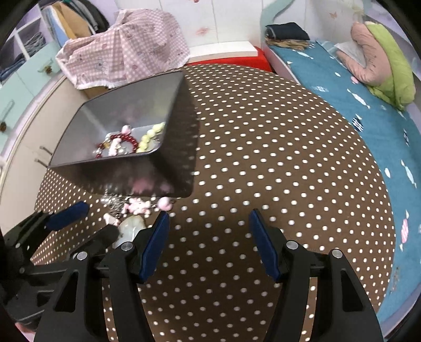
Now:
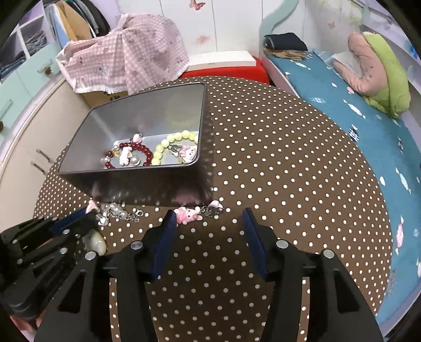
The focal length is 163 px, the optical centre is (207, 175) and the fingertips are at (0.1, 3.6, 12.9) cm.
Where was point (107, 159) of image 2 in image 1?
[99, 151]
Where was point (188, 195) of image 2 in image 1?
[165, 182]
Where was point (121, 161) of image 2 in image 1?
[110, 152]
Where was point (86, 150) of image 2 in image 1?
[78, 144]
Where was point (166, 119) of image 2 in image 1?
[153, 110]
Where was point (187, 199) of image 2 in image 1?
[164, 187]
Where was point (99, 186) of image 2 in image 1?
[89, 177]
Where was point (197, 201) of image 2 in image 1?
[174, 189]
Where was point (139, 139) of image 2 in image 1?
[128, 130]
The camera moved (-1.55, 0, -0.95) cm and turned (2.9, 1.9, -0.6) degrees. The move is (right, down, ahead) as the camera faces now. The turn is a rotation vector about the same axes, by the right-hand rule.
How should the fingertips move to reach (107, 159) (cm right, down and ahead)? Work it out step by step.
In image 1: (99, 151)
Lens distortion: too large to triangulate
Estimated depth ≈ 18.7 cm
Right of the camera ≈ -13.3 cm
Down from the camera ≈ -2.0 cm
From the fingertips = (right, down, depth) - fingertips = (-13.3, -2.0, 18.7) - (0.1, 3.6, 12.9) = (-13.4, -5.6, 5.8) cm
Between the fingers? no
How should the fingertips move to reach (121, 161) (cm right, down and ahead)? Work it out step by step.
In image 1: (110, 152)
Lens distortion: too large to triangulate
Estimated depth ≈ 18.0 cm
Right of the camera ≈ -10.6 cm
Down from the camera ≈ -1.7 cm
From the fingertips = (right, down, depth) - fingertips = (-10.6, -1.7, 18.0) - (0.1, 3.6, 12.9) = (-10.7, -5.3, 5.1) cm
Between the fingers? no
